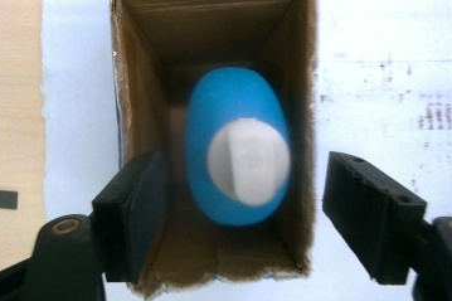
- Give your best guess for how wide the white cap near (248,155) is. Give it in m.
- Roughly 0.036 meters
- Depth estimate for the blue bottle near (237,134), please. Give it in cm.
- Roughly 12.1 centimeters
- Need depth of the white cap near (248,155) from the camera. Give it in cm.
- Roughly 11.9 centimeters
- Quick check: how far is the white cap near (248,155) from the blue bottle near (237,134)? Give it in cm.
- Roughly 1.1 centimeters
